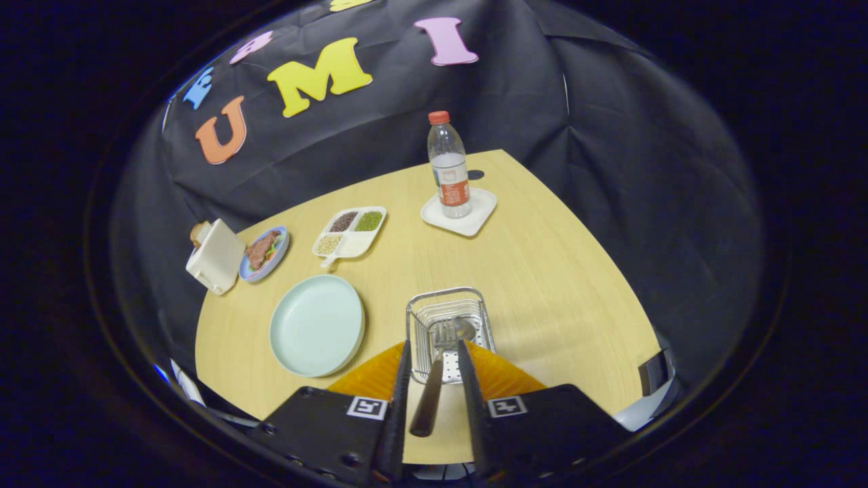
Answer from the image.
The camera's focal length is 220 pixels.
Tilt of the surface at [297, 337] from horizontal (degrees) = 5
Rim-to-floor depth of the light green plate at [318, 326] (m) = 0.020
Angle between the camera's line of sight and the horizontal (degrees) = 46
